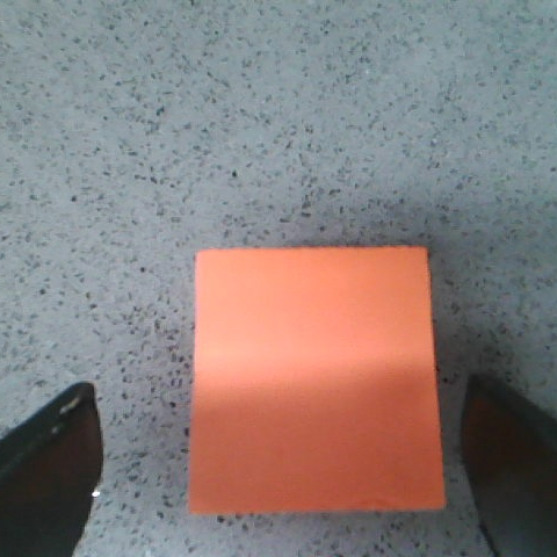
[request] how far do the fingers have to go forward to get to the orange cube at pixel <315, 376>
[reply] Around 0.022 meters.
